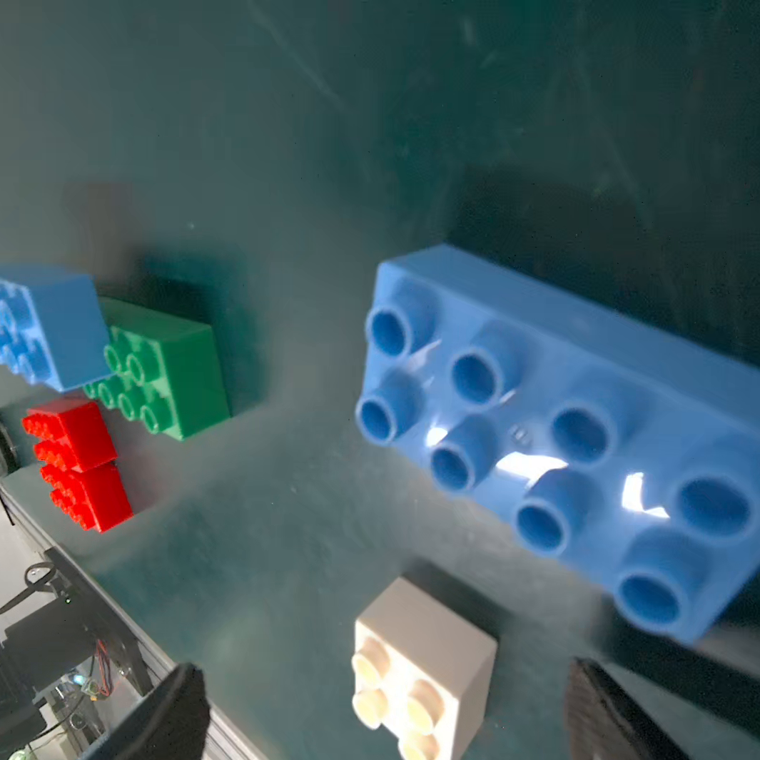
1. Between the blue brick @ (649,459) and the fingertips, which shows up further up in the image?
In the image, the blue brick @ (649,459) appears further up.
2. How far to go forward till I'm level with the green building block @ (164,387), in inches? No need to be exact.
3 inches more.
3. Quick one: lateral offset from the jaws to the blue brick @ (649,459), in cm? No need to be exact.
Roughly 4 centimeters right.
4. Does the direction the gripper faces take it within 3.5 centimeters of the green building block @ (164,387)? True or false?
False
